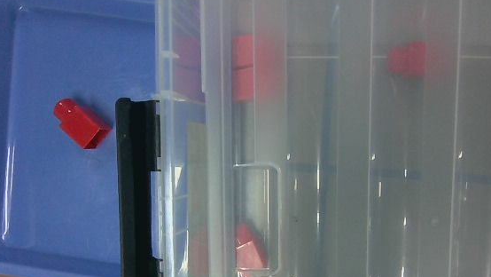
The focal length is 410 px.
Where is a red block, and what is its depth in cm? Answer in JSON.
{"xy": [80, 122], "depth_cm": 44.8}
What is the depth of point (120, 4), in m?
0.439
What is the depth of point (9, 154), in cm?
48.2
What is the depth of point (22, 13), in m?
0.464
